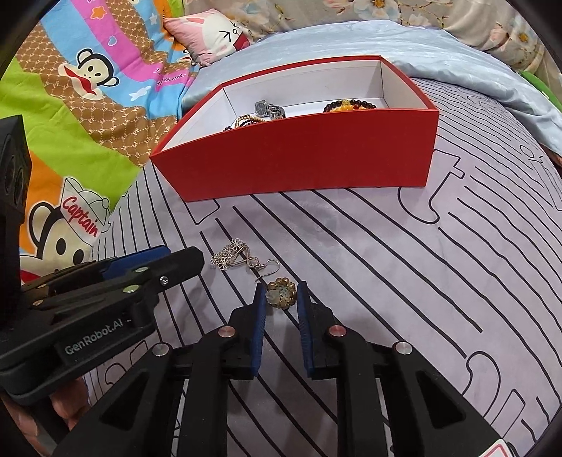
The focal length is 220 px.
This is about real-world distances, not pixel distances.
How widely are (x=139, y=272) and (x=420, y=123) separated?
17.4 centimetres

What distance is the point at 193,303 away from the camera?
0.15 meters

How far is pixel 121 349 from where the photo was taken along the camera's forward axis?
0.183 feet

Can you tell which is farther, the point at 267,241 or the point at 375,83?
the point at 375,83

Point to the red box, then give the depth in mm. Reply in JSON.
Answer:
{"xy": [302, 155], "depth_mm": 141}

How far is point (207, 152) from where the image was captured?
0.15m

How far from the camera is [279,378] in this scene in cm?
10.4

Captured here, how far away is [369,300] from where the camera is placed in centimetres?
11.5

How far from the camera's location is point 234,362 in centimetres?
6.6

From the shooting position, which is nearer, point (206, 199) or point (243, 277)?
point (243, 277)

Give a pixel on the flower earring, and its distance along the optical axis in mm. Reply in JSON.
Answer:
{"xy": [281, 294], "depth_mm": 129}

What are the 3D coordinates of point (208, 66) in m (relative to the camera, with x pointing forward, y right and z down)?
(0.631, -0.291, -0.674)

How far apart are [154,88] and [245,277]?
59.9 centimetres

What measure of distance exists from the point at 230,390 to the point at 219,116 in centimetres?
30.7

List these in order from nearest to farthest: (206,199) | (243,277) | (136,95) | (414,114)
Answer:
(414,114)
(243,277)
(206,199)
(136,95)

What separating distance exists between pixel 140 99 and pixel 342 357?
0.62 meters

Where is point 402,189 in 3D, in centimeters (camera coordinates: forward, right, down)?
(14.7, 9.2, -3.6)

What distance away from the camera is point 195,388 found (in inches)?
1.93

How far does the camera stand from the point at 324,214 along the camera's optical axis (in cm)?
15.6
